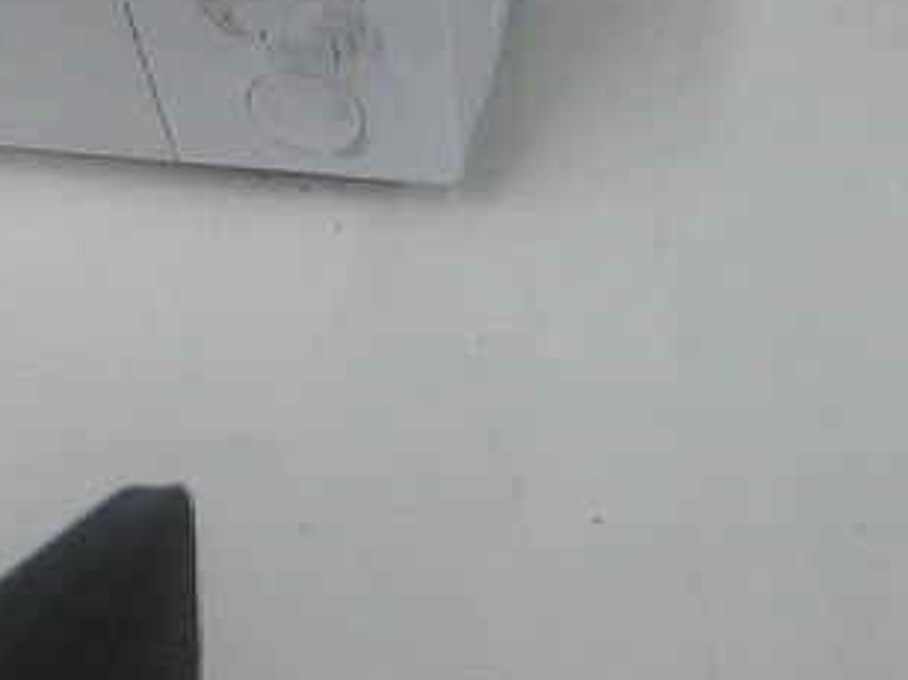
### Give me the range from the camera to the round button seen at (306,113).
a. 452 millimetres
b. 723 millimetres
a

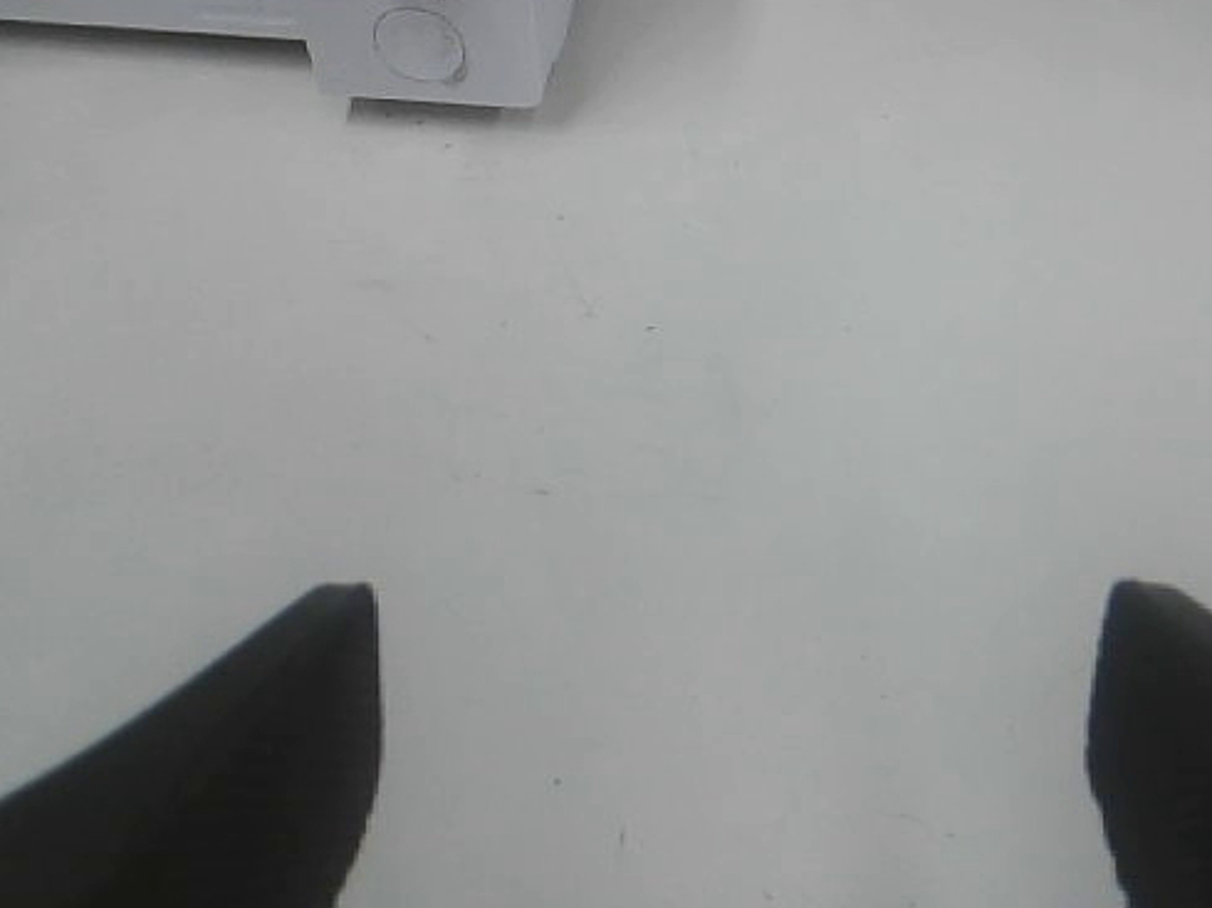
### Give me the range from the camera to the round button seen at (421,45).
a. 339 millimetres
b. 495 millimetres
b

